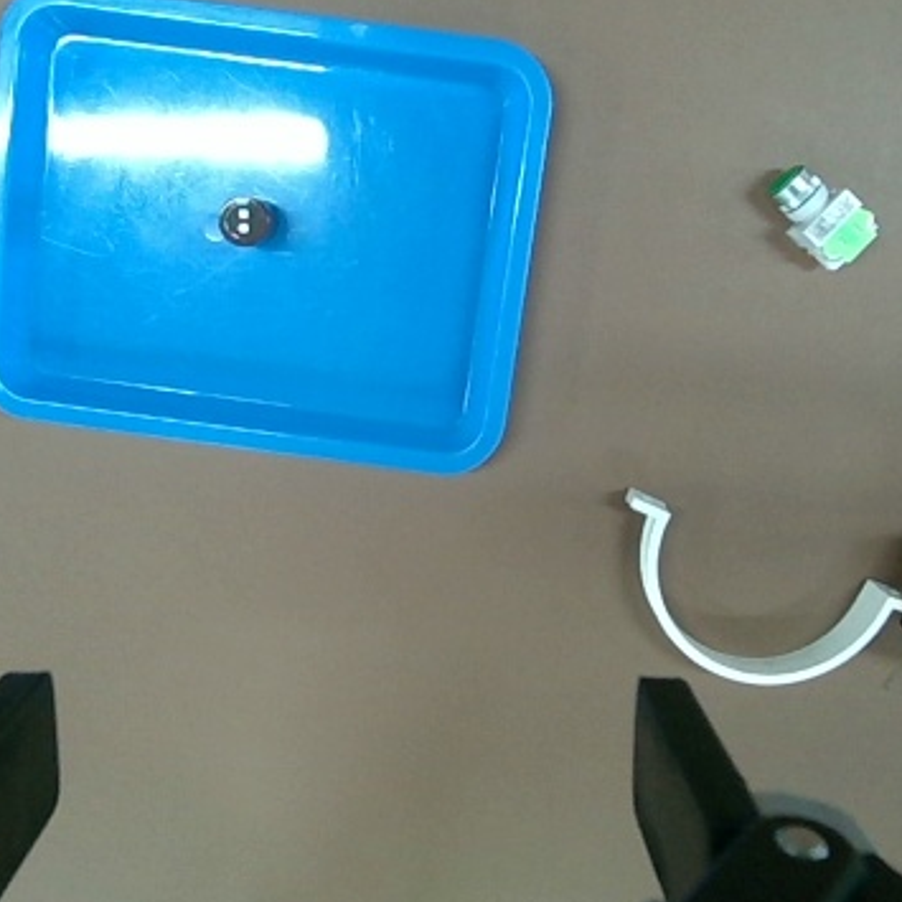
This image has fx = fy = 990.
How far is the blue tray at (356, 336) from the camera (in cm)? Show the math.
True size: about 26.0 cm
Edges: (227, 442), (282, 14)
Apparent size = sqrt((282 - 227)^2 + (442 - 14)^2) = 432 px
Distance = focal length * true size / apparent size = 990 * 26.0 / 432 = 59.6 cm
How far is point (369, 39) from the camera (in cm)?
58.1
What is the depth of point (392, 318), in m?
0.628
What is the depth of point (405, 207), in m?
0.619
